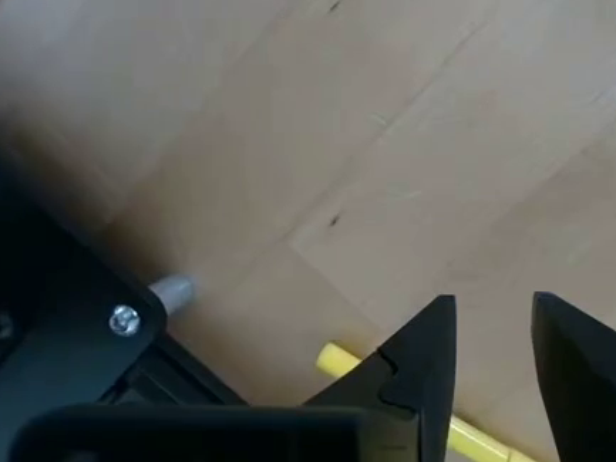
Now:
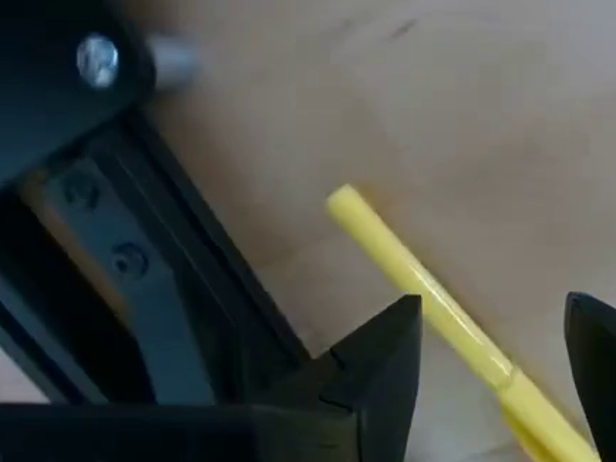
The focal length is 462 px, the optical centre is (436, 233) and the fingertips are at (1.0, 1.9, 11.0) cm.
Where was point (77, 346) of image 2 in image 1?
out of view
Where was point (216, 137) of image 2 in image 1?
[225, 334]
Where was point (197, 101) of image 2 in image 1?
[206, 311]
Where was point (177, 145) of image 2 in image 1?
[197, 349]
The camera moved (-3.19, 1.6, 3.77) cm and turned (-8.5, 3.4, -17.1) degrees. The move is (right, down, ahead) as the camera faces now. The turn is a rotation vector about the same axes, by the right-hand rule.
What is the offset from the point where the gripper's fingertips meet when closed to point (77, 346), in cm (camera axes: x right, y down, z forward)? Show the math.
Match in image 1: out of view, so can't triangulate
Estimated depth ≈ 14.9 cm
Right of the camera ≈ -11.8 cm
Down from the camera ≈ 3.7 cm
From the fingertips = (right, down, depth) − fingertips = (-11.8, 3.7, 14.9) − (1.0, 1.9, 11.0) = (-12.8, 1.8, 3.9) cm
Would closing now pinch that exact spot? no
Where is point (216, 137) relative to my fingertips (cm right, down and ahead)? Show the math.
Match in image 1: (225, 334)
Lens distortion: small
With the camera's turn undone = (225, 334) rotated by (8.5, -3.4, 17.1) degrees = (183, 196)
Parallax in y = 196 − 137 = 59 px
Pixels from centre = 196 − 233 = -37 px
Depth = (focal length × move down − pixels from centre × move ahead) / parallax = (462 × 1.6 − (-37) × 3.77) / 59 = (739.2 − (-139.49)) / 59 = 878.69 / 59 = 14.9 cm
Right of the camera = (x − centre x) × depth / focal length = (216 − 436) × 14.9 / 462 = -7.1 cm
Down from the camera = (y − centre y) × depth / focal length = (137 − 233) × 14.9 / 462 = -3.1 cm
From the fingertips = (right, down, depth) − fingertips = (-7.1, -3.1, 14.9) − (1.0, 1.9, 11.0) = (-8.1, -5.0, 3.9) cm
Would closing now pinch that exact spot? no
